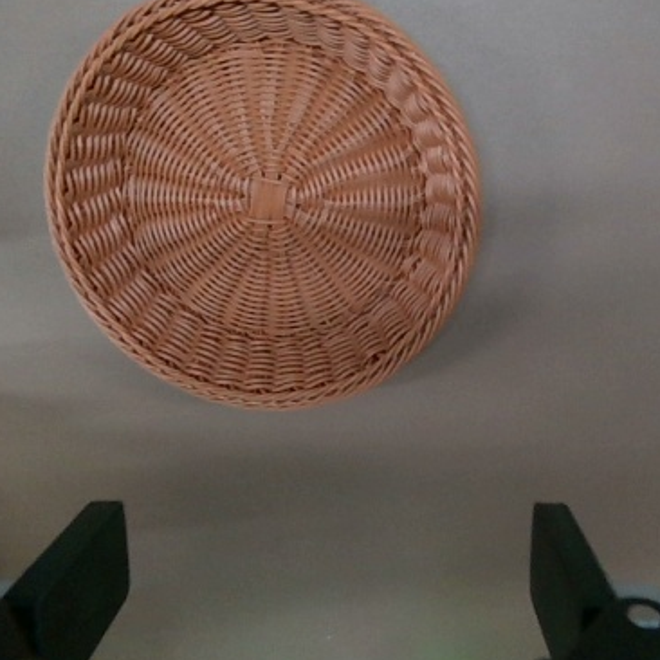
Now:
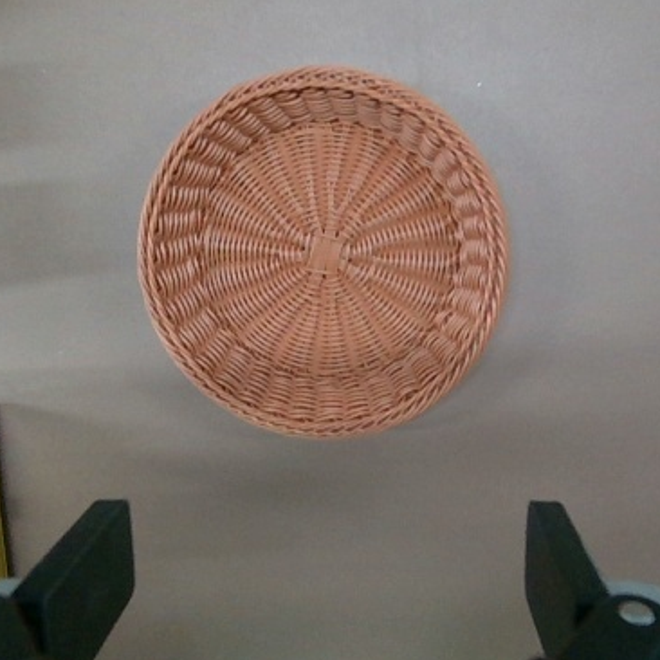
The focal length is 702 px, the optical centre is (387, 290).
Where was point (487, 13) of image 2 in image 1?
out of view
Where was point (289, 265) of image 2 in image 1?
[228, 217]
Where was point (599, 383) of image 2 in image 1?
[594, 324]
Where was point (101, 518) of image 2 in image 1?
on the gripper
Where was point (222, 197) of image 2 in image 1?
[142, 141]
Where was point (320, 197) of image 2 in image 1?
[255, 134]
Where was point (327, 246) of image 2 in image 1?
[269, 191]
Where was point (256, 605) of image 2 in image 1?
[237, 571]
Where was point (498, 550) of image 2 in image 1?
[489, 505]
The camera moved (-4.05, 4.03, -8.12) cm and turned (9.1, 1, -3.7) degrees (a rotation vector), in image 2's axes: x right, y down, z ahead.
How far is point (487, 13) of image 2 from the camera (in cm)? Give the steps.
Same point in image 1: out of view, so can't triangulate
Depth by eye ~ 57.7 cm
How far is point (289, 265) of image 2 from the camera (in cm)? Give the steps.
Same point in image 1: (228, 217)
Lens distortion: small
With the camera's turn undone = (228, 217) rotated by (-9.1, -1, 3.7) degrees = (217, 318)
Parallax in x = 217 - 289 = -72 px
Pixels from centre = 217 - 387 = -170 px
Depth = (focal length * move right - pixels from centre * move ahead) / parallax = (702 * (-4.05) - (-170) * (-8.12)) / (-72) = (-2843.1 - 1380.4) / (-72) = -4223.5 / (-72) = 58.7 cm
